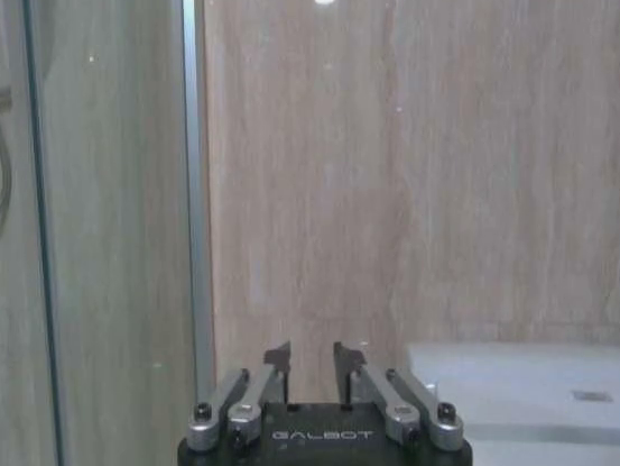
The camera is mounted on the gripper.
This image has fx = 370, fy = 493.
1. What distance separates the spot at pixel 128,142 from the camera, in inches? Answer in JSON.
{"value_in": 21.4}
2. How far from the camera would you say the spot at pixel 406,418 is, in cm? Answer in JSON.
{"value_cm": 13.0}
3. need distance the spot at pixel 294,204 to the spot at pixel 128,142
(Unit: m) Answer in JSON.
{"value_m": 0.313}
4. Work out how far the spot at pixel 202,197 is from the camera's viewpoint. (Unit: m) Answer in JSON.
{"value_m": 0.731}
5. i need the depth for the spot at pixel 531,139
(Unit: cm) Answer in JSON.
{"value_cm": 68.7}
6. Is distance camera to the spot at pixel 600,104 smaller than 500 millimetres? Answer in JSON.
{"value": false}
